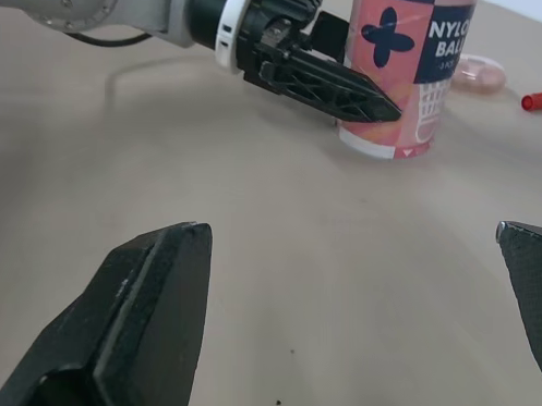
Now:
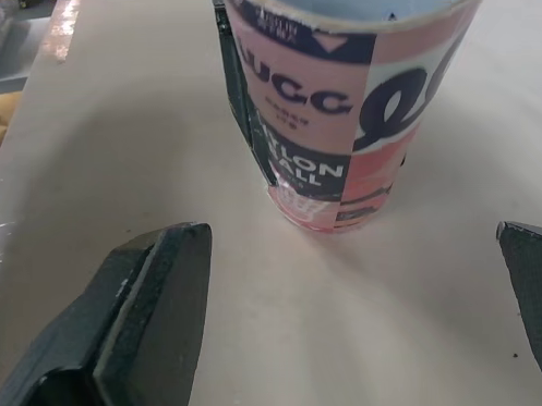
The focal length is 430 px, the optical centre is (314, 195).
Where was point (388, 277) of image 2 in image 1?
hidden
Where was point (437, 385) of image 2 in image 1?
out of view
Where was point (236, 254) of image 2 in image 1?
out of view
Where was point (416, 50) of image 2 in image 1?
moved
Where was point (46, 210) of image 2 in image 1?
out of view
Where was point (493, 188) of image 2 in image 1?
[311, 193]
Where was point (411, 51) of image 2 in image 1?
moved
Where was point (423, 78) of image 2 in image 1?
moved
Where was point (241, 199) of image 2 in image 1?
[17, 218]
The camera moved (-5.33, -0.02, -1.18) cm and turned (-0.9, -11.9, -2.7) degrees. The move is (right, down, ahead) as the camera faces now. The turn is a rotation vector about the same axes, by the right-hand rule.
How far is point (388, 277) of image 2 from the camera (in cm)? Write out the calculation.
Same point in image 1: hidden, so can't triangulate
Estimated depth ~ 18.9 cm
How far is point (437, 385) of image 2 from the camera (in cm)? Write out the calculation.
Same point in image 1: out of view, so can't triangulate
Estimated depth ~ 15.0 cm
